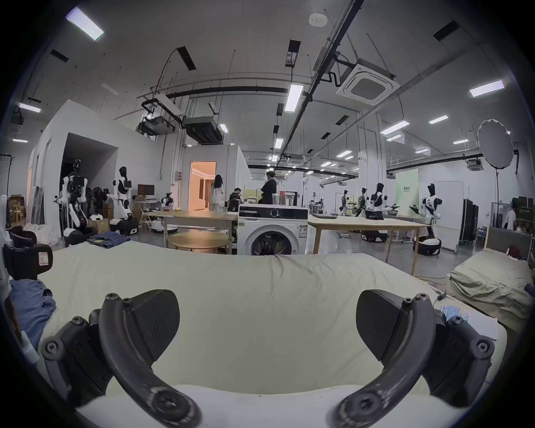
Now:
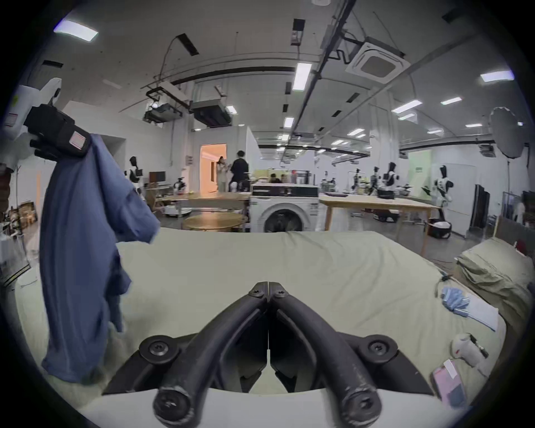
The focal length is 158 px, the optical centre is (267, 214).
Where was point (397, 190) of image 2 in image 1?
[385, 210]
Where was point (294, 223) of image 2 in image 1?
[282, 245]
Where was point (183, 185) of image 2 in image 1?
[171, 200]
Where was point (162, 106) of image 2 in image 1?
[156, 119]
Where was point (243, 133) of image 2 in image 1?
[233, 152]
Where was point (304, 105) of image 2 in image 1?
[294, 126]
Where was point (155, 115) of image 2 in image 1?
[148, 127]
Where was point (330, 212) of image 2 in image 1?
[319, 234]
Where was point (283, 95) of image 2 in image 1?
[274, 116]
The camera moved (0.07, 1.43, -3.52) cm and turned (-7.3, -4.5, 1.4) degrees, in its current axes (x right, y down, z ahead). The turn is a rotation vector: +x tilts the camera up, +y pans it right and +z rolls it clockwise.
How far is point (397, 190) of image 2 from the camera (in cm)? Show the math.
Match in image 1: (385, 210)
Lens distortion: too large to triangulate
Depth ≈ 314.0 cm
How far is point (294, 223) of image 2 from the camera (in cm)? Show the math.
Match in image 1: (282, 245)
Lens distortion: small
Corrected for the turn = (282, 245) rotated by (7.3, 4.5, -1.4) degrees = (295, 224)
Parallax in x = 295 - 294 = 1 px, too small to triangulate
Depth ≈ 138.8 cm
